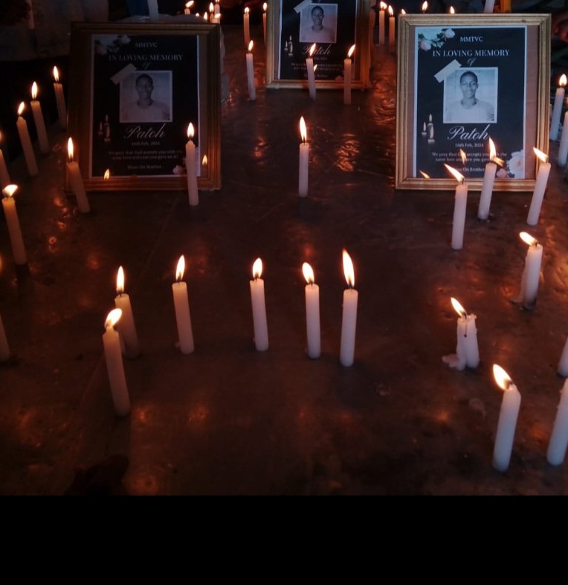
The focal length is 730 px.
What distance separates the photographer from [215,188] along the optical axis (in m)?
2.77

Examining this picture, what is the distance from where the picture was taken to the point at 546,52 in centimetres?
261

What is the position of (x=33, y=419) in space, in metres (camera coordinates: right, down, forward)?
(-0.59, 0.30, 1.74)

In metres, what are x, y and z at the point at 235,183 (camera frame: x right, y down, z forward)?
(-0.19, -0.43, 2.86)

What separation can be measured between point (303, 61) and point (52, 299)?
2.11 m

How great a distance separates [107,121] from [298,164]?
0.78 meters

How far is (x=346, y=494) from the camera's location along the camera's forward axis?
1508 mm

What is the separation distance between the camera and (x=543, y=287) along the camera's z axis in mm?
2139

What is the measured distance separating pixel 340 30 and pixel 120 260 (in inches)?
76.0

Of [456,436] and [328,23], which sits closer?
[456,436]

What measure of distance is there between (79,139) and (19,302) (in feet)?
2.76

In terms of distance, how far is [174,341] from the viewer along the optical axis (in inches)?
78.3

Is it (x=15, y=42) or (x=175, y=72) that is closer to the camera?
(x=175, y=72)

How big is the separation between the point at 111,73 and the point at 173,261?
0.86 metres

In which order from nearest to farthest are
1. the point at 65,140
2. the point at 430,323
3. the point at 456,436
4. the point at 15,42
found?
the point at 456,436 < the point at 430,323 < the point at 65,140 < the point at 15,42

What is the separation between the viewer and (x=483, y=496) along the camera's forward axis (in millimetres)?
1477

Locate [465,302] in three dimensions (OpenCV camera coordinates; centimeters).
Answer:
(53, 3, 210)

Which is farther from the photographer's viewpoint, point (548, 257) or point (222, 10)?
point (222, 10)

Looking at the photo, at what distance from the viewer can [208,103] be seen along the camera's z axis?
2742 mm

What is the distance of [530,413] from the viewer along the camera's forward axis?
168 centimetres

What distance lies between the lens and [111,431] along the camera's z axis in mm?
1700

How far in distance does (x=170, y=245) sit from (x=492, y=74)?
1.33 meters

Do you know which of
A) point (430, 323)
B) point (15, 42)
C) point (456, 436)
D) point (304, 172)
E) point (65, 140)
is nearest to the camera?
point (456, 436)
